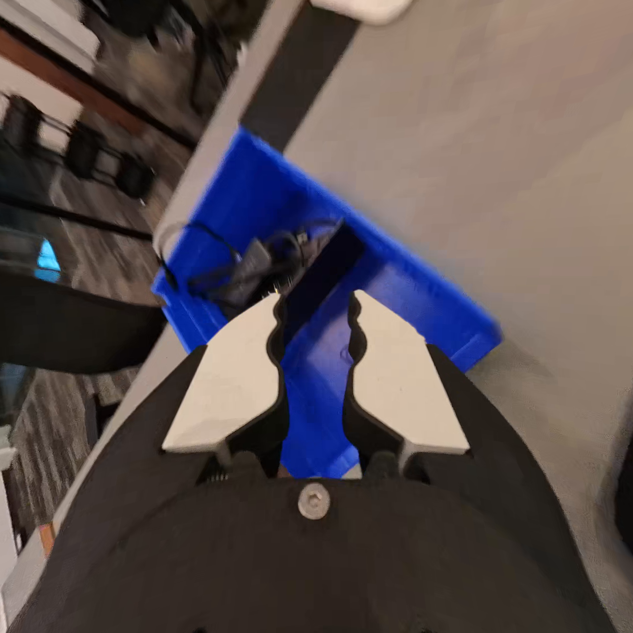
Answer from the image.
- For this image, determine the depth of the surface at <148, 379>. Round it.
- Roughly 28 inches
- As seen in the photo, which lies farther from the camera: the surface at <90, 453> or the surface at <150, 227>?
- The surface at <90, 453>
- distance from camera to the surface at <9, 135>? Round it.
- Roughly 57 inches
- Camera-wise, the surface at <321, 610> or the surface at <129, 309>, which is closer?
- The surface at <321, 610>
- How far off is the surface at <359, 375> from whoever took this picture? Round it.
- Roughly 3 inches
